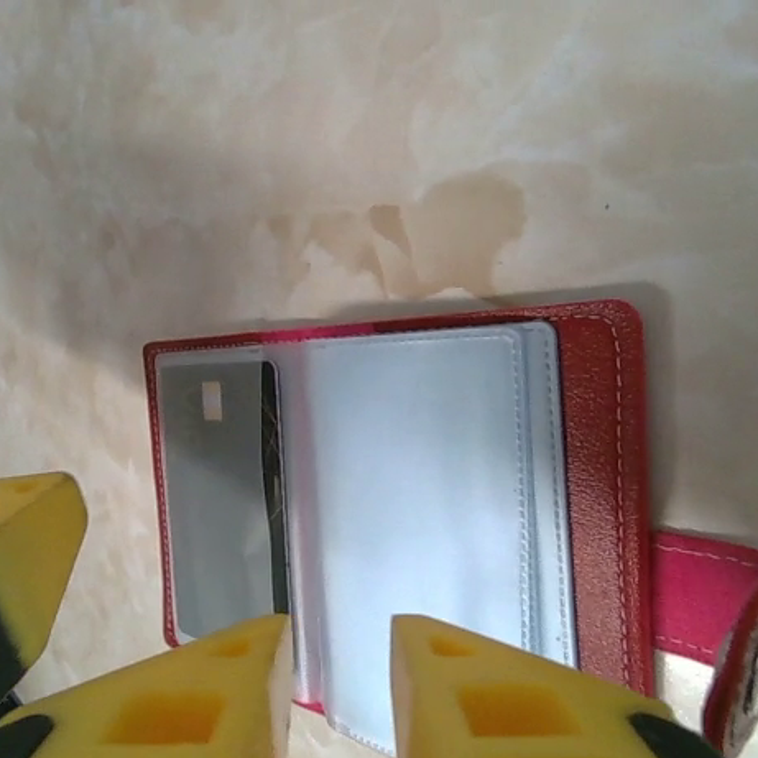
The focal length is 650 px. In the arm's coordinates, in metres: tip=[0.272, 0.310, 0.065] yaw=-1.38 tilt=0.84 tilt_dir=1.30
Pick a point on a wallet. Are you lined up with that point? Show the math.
Wallet: at (444, 467)
Where the gripper would land if lowered straight down: (514, 561)
Offset right in the picture ≈ -0.016 m
Offset up in the picture ≈ 0.016 m
Picture right, in the arm's axes = (cos(yaw), sin(yaw)) = (cos(-1.38), sin(-1.38)) = (0.190, -0.982)
Picture up, in the arm's axes = (-sin(yaw), cos(yaw)) = (0.982, 0.190)
Move = offset right · picture right + offset up · picture up = -0.016 · (0.190, -0.982) + 0.016 · (0.982, 0.190) = (0.013, 0.019) m
Target = tip + move = (0.272, 0.310) + (0.013, 0.019) = (0.285, 0.329) m
Length of the move = √(0.013² + 0.019²) = 0.023 m
Lined up (within 0.02 m)? 0.023 ≥ 0.02, so no
